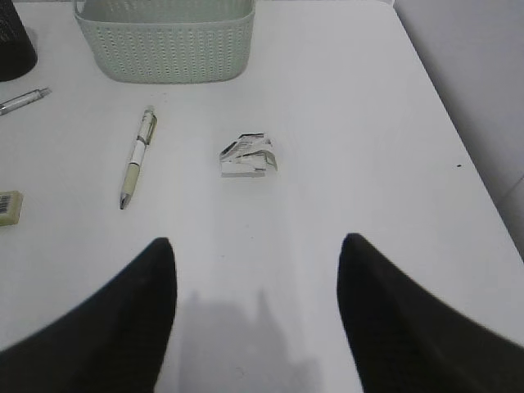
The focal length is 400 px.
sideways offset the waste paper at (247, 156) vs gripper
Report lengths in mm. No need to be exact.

left by 7

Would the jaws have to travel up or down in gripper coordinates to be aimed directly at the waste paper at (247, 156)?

down

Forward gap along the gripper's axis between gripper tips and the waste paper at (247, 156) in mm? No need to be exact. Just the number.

298

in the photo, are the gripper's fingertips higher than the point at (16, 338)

yes

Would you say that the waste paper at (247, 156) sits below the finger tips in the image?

no

